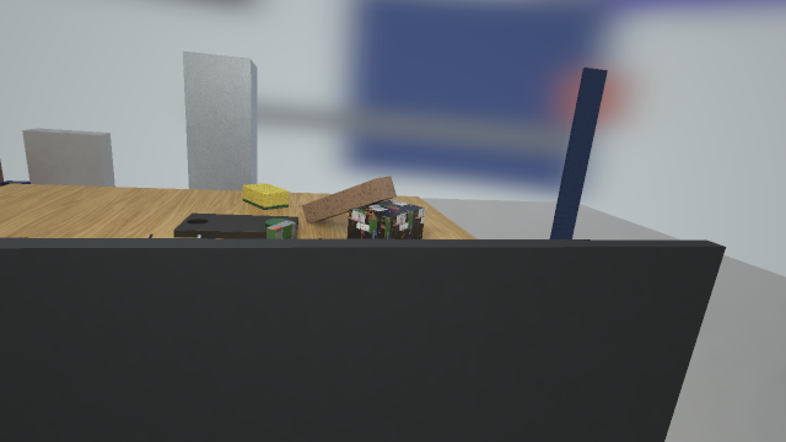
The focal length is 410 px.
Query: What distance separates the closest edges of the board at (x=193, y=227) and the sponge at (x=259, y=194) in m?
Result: 0.098 m.
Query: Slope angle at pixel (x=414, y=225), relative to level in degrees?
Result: 90 degrees.
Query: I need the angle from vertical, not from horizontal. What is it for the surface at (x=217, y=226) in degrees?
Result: 88 degrees.
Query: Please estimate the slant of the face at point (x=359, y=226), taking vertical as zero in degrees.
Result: 0 degrees.
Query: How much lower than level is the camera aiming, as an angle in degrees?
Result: 15 degrees.
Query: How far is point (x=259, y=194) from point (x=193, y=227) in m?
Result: 0.230 m.
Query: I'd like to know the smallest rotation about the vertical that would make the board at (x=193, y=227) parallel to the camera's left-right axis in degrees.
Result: 11 degrees.
